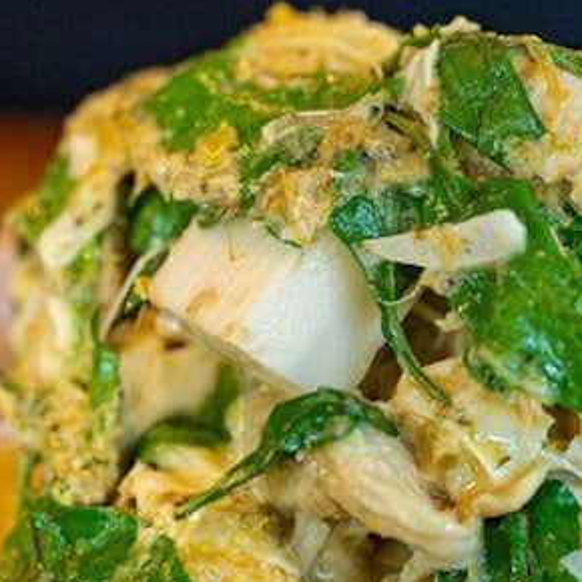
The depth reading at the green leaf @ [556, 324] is 31.5 cm.
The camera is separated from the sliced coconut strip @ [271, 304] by 31.7 cm.
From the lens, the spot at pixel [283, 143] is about 32.3 cm away.
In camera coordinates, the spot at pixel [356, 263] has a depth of 32.1 cm.
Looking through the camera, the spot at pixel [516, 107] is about 32.0 cm away.
